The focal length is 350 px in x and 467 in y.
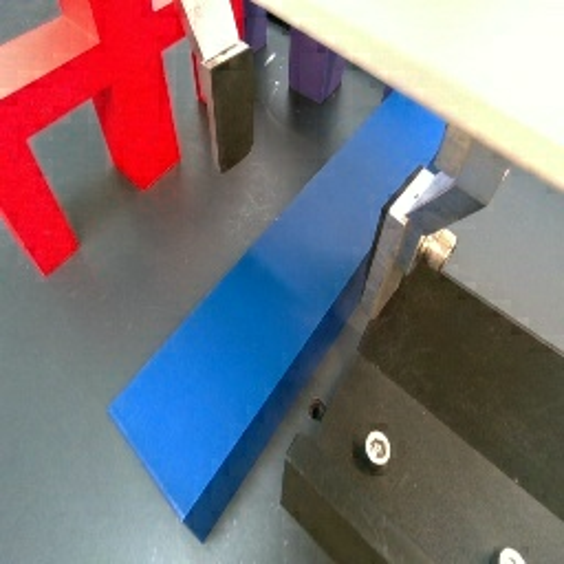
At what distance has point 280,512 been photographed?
12.9 cm

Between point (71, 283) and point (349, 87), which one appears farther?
point (349, 87)

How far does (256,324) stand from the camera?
0.403 ft

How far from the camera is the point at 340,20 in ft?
0.23

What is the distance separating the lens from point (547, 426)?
0.403 feet

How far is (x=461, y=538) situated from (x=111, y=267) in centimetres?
17.8

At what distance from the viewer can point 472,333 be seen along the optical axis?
0.429 ft

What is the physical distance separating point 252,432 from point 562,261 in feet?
0.61

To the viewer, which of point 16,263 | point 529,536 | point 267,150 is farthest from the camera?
point 267,150

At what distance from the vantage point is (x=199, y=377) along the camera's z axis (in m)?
0.11

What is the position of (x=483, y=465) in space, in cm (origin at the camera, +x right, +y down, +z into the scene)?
(8.0, 5.2, 13.1)

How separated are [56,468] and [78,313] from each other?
0.06m

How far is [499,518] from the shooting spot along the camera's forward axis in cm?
12.3

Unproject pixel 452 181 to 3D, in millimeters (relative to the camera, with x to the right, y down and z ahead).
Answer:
(51, -22, 98)

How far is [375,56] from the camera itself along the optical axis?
68 millimetres

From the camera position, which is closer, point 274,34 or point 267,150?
point 267,150

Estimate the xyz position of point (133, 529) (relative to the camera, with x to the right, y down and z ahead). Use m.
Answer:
(-0.052, 0.067, 0.125)

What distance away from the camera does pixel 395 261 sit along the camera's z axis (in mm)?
126

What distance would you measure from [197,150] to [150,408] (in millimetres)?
149

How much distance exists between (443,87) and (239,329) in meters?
0.08

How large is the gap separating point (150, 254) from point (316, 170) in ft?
0.35

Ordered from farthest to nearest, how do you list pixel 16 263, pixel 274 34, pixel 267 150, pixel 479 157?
pixel 274 34 → pixel 267 150 → pixel 16 263 → pixel 479 157

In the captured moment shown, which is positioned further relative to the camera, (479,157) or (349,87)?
(349,87)
